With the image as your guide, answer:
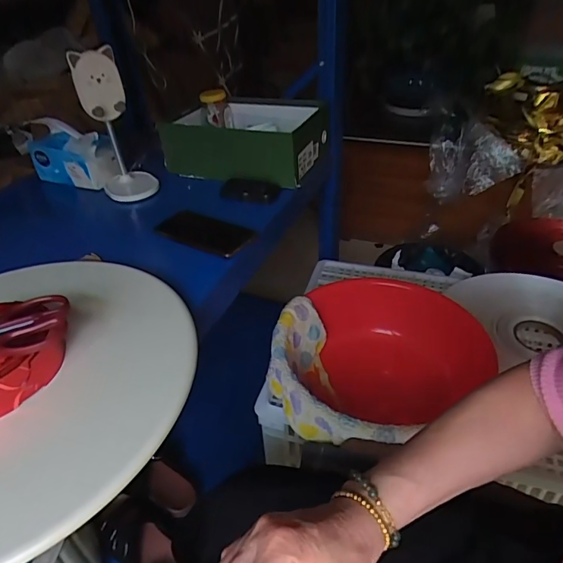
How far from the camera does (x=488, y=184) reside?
124.7 cm

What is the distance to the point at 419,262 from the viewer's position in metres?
1.243

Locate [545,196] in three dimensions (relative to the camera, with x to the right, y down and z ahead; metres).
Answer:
(0.804, -0.257, 1.304)

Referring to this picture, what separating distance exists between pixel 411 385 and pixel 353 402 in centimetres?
10.0

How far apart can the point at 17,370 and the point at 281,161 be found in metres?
0.622

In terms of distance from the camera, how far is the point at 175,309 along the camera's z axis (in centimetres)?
53.6

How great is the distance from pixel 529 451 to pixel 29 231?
131.0 centimetres

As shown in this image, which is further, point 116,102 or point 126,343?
point 116,102

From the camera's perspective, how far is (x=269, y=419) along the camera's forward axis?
71.7 cm

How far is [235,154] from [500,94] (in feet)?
2.886

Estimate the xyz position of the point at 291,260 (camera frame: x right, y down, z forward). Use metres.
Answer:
(0.042, -0.085, 1.739)

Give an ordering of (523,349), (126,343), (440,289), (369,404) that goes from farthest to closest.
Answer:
1. (440,289)
2. (523,349)
3. (369,404)
4. (126,343)

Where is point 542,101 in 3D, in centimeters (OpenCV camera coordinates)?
(71.4, -49.4, 117.5)

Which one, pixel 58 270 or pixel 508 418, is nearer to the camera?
pixel 508 418

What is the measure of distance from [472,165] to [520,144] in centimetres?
13.0

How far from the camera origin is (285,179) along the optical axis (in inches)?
36.76

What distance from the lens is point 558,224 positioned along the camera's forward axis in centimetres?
117.8

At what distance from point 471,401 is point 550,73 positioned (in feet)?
5.120

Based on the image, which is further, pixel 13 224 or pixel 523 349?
pixel 13 224

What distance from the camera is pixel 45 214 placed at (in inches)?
47.87

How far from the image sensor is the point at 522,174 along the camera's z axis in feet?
4.112

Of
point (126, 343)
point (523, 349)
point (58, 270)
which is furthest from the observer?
point (523, 349)

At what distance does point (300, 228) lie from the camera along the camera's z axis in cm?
162.8
